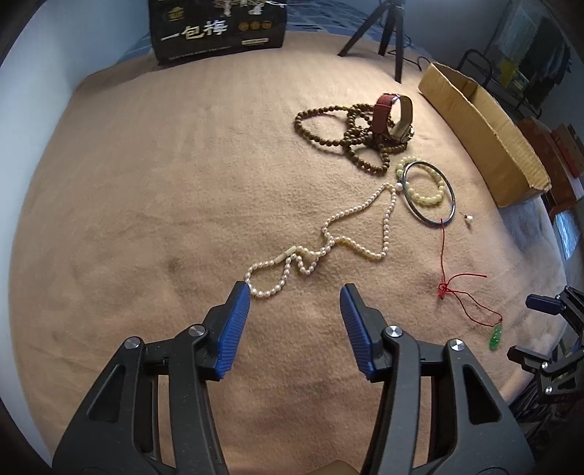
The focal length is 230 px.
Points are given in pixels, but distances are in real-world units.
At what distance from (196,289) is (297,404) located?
4.25 inches

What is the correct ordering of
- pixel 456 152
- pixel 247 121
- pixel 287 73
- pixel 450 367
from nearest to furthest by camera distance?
pixel 450 367
pixel 247 121
pixel 456 152
pixel 287 73

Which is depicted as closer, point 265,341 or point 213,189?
point 265,341

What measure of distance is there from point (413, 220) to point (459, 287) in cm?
7.9

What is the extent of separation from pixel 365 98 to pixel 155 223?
29.0 cm

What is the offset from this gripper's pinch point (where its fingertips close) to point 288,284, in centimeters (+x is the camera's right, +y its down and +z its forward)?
(-0.3, 0.2, 2.3)

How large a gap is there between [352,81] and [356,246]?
264 millimetres

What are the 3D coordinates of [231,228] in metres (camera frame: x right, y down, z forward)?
(-0.046, -0.002, 0.166)

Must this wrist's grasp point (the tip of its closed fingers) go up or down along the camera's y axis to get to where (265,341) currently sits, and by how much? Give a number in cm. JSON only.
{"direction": "down", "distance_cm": 3.9}

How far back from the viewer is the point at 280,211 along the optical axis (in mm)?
174

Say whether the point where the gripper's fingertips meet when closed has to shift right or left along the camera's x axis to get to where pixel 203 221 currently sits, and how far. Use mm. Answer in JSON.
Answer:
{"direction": "left", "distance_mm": 69}

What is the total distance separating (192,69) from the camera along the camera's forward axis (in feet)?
0.869

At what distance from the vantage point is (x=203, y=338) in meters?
0.069

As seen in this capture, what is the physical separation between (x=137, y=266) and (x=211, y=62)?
33.3cm

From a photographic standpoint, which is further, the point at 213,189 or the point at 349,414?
the point at 213,189

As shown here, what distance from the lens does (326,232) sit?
0.554ft

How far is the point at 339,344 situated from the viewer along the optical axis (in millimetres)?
139

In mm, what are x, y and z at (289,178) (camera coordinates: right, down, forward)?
(-3, -44, 188)

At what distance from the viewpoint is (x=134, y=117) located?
213 millimetres

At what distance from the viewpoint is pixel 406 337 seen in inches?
2.64

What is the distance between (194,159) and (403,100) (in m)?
0.230

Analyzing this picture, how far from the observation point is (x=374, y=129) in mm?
208

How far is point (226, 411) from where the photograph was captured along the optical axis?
0.113m

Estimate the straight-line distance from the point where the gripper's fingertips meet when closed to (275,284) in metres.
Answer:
0.025

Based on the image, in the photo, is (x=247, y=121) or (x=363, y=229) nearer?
(x=363, y=229)

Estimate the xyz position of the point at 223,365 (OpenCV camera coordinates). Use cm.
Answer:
(-2.4, 4.7, 6.5)

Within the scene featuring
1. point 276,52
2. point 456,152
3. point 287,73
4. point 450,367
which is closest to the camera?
point 450,367
